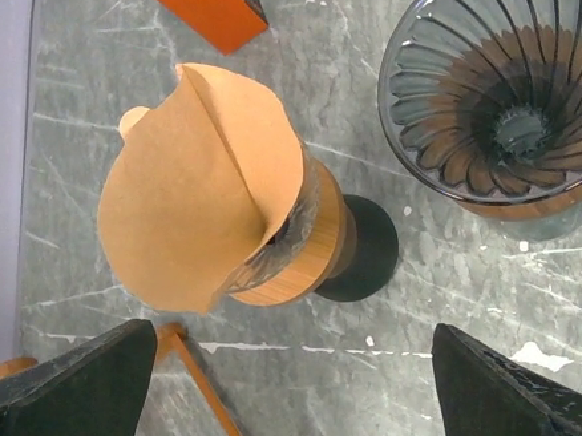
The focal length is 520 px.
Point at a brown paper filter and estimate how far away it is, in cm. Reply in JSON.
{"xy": [202, 186], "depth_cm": 27.6}
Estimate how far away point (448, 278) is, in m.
0.411
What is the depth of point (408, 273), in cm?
42.5
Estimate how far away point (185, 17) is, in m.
0.459
